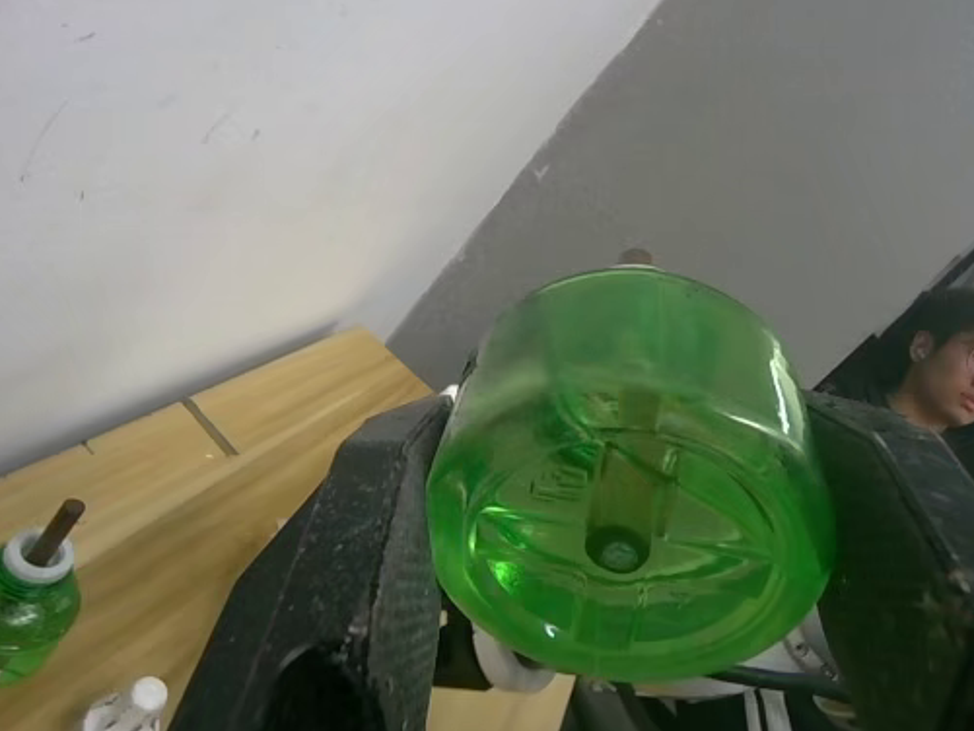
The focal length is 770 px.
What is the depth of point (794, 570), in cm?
8.2
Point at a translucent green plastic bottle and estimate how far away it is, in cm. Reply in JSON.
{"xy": [630, 522], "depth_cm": 8.3}
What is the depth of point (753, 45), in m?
0.63
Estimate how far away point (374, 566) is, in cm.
6.4
